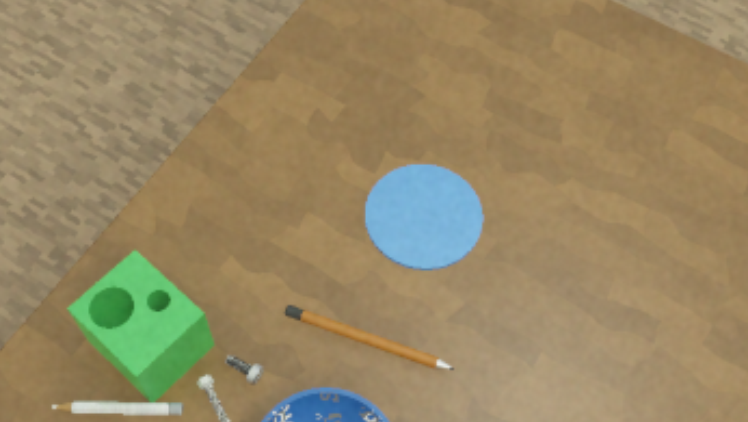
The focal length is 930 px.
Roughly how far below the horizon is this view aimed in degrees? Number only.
61
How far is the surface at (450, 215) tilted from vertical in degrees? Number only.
90
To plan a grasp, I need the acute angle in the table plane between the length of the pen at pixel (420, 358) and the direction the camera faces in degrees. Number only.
74
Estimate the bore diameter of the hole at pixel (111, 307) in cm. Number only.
3.0
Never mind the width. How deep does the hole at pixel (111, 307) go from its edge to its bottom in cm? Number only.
3.5
